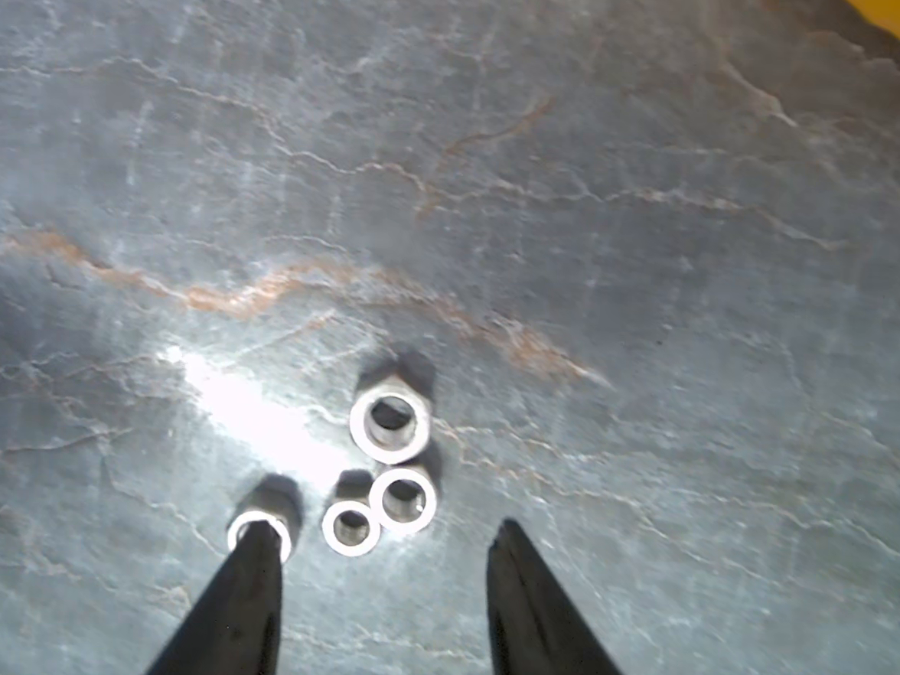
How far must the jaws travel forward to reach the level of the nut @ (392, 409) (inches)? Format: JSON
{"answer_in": 2.0}
